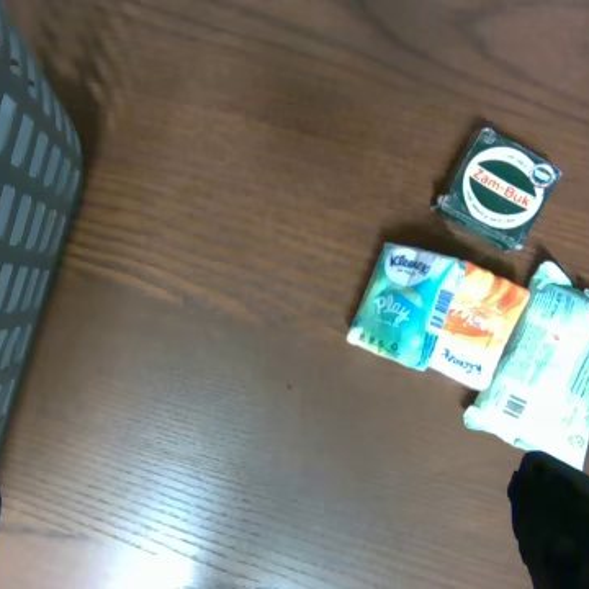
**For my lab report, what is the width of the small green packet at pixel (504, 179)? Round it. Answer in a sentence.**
The small green packet at pixel (504, 179) measures 6 cm across.

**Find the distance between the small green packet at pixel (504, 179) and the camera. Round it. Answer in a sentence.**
Along the camera's viewing axis, the small green packet at pixel (504, 179) is 36 cm out.

